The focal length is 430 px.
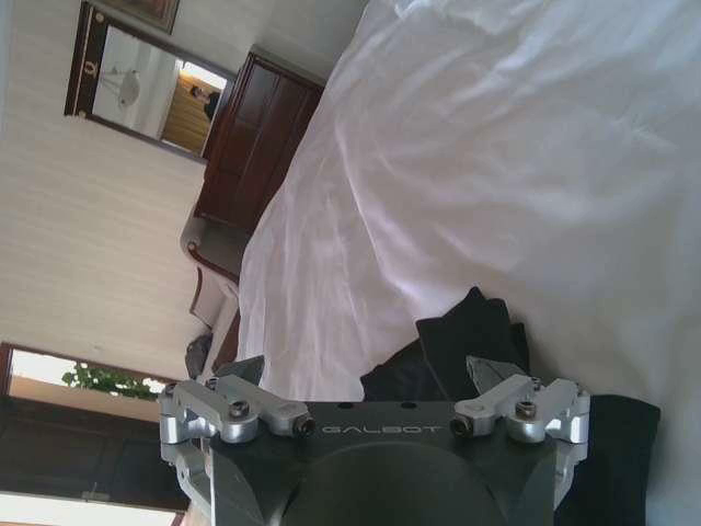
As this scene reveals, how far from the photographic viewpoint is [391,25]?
83.3 cm

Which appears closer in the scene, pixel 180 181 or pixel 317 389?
pixel 317 389

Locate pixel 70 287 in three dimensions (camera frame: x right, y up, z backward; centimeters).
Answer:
(-238.5, -18.0, -368.1)

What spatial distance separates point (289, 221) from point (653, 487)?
0.940 meters

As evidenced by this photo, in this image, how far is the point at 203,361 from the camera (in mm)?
3618

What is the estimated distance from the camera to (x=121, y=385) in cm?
473.7

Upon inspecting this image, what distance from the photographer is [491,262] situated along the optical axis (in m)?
0.358

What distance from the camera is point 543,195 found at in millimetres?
326

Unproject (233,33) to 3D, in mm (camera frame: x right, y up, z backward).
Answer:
(-756, 1575, -2866)

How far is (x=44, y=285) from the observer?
11.916 feet

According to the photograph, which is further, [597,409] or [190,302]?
[190,302]

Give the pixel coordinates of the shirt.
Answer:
(471,341)

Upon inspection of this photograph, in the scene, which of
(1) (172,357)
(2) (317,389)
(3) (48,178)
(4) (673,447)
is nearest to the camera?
(4) (673,447)

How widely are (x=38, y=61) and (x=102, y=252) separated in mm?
1447

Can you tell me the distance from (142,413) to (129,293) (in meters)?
1.768

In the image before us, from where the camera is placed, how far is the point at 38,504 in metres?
3.879

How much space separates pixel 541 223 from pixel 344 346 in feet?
0.975

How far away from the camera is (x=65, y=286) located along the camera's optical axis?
3.666m
